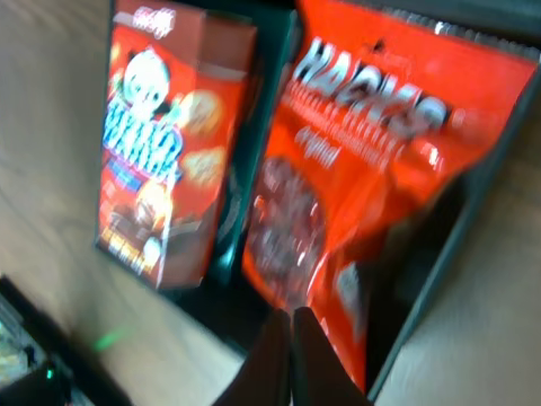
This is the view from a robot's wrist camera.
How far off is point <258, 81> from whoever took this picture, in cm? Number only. 17.9
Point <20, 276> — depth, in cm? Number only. 53.9
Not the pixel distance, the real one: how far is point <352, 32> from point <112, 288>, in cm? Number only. 36.5
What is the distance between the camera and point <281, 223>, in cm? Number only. 17.9
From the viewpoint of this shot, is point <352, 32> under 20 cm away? Yes.
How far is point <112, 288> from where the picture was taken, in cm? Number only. 40.4
